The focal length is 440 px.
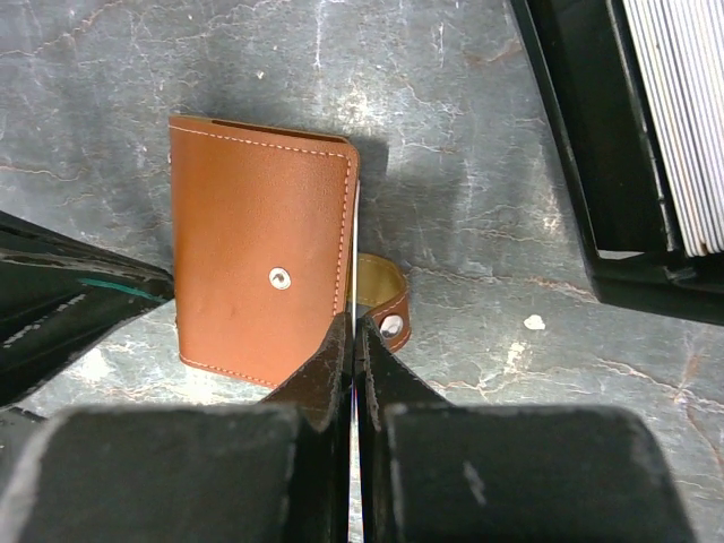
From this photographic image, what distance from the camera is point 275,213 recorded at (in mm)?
157

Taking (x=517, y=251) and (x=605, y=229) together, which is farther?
(x=517, y=251)

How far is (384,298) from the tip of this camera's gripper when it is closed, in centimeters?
2.4

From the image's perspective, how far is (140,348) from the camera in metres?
0.23

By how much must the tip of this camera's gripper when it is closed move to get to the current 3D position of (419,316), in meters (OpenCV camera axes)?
(0.026, 0.000, 0.027)

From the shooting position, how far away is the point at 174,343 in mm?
221

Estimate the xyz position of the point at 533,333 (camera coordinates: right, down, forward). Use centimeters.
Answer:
(6.5, 2.2, 16.5)

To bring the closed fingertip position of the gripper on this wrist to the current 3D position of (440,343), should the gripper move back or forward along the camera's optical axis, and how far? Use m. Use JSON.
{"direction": "forward", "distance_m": 0.028}

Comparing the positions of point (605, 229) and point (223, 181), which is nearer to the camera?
point (605, 229)

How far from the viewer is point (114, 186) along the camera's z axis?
0.653 feet

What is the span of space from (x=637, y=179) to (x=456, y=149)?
6.3 centimetres

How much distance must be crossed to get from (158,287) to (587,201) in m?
0.17

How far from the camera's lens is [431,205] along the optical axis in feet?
0.53

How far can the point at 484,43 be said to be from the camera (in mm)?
138

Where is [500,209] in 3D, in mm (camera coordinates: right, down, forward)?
(49, -22, 154)

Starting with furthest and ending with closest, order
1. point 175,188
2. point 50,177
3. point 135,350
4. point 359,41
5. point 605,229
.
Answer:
point 135,350, point 50,177, point 175,188, point 359,41, point 605,229

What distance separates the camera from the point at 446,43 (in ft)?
0.46

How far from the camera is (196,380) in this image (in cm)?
22.5

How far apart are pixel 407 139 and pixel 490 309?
70mm

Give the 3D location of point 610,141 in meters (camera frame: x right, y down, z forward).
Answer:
(0.058, -0.030, 0.102)

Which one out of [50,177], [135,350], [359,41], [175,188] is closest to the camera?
[359,41]

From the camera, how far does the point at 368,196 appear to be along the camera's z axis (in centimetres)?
16.6

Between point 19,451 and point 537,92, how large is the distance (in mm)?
370

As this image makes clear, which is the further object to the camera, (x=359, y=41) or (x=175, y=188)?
(x=175, y=188)

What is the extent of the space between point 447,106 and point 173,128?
0.322 ft

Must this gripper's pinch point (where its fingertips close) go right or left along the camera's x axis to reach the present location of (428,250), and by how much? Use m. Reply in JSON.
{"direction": "right", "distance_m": 0.028}

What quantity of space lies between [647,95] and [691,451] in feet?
0.46
